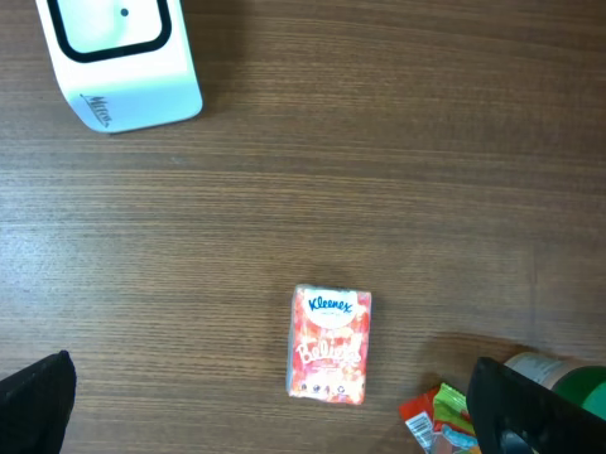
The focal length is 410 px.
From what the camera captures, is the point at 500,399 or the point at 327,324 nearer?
the point at 500,399

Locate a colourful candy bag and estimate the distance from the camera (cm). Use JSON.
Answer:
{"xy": [441, 416], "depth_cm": 29.1}

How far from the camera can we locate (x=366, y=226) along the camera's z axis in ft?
1.04

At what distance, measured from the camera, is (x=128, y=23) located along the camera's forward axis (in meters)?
0.25

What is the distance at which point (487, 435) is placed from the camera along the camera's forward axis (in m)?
0.09

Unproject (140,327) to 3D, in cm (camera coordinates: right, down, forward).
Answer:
(-11.9, 7.4, 29.1)

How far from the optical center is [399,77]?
33.8 cm

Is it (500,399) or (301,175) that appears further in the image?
(301,175)

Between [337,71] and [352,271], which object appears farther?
[337,71]

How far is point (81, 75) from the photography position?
0.827 ft

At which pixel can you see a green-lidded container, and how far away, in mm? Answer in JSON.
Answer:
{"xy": [602, 394], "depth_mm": 230}

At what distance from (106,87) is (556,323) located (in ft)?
1.19

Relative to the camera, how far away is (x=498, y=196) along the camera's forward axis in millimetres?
330

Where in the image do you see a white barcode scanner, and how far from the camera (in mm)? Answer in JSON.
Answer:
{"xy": [119, 57], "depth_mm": 253}

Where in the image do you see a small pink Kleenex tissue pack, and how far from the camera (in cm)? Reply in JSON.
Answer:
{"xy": [331, 343], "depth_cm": 27.1}

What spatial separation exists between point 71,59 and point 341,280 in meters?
0.24

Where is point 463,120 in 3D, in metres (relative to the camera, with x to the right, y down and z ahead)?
(0.128, -0.085, 0.337)

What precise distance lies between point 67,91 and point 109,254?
0.385 feet

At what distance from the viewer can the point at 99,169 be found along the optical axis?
30.5cm

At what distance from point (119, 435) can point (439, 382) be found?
0.23m

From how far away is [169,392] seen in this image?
28.7 centimetres
